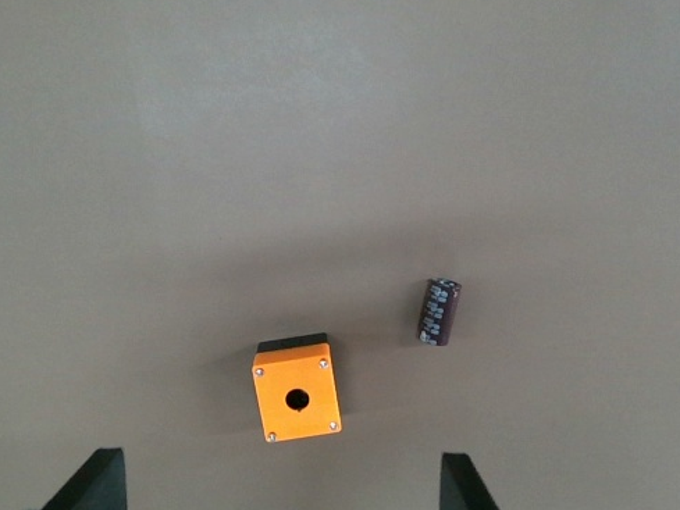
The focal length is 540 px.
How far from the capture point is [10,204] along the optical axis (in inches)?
19.60

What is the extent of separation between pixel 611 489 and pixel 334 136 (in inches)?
19.47

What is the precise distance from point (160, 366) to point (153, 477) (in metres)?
0.130

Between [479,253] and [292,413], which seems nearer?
[292,413]

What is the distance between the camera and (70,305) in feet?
1.707

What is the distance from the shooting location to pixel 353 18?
485 mm

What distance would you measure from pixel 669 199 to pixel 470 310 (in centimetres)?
22.2

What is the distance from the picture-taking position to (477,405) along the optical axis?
56.9 cm

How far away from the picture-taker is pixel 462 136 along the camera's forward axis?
1.679 ft

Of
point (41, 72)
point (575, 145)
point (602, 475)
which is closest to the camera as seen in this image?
point (41, 72)

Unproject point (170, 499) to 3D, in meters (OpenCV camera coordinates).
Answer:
(-0.185, 0.267, 0.570)

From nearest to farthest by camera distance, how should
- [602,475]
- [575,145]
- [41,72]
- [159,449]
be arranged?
[41,72] → [575,145] → [159,449] → [602,475]

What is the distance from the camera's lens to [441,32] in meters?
0.492

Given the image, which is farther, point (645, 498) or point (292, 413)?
point (645, 498)

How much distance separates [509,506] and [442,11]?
20.51 inches

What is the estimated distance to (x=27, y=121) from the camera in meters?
0.484

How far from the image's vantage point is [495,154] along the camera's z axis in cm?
51.7

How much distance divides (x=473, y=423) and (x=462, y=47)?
0.377 meters

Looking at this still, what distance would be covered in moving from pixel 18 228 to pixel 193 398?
0.238 meters

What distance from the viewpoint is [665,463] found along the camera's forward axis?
1.959 ft

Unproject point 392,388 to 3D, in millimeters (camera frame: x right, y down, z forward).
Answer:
(55, 139, 560)

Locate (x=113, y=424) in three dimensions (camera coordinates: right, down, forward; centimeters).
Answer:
(-23.7, 17.8, 54.9)
